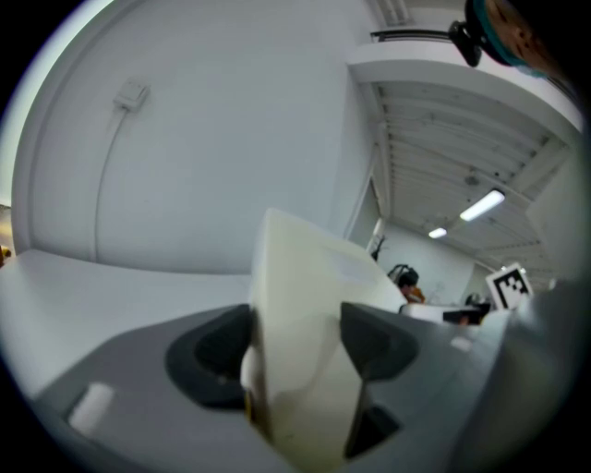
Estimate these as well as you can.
Operator: Report the depth difference of the point at (382, 222) with respect to the point at (372, 213).
A. 0.16m
B. 0.30m
C. 0.58m
D. 1.12m
Robot: D
Operator: Depth to the point at (299, 173), please.
A. 0.73m
B. 0.37m
Robot: A
Operator: The point at (309, 145) or the point at (391, 179), farther from camera?
A. the point at (391, 179)
B. the point at (309, 145)
Robot: A
Operator: Please determine how far apart the point at (299, 173) and the point at (372, 213) are.
A. 1.88m
B. 3.18m
C. 1.11m
Robot: B
Operator: how far away is the point at (382, 222) from the point at (309, 145)
A. 4.69m
B. 7.01m
C. 3.14m
Robot: A
Operator: What's the straight distance from the point at (391, 179) over to the point at (233, 297)?
A. 6.48m
B. 25.54m
C. 12.87m
D. 3.27m
Robot: D
Operator: How much distance separates the camera from the point at (233, 297)?
A. 0.39m
B. 0.20m
C. 0.76m
Robot: A
Operator: From the camera's point of view, is the point at (386, 248) more than 3m away?
A. No
B. Yes
Robot: B
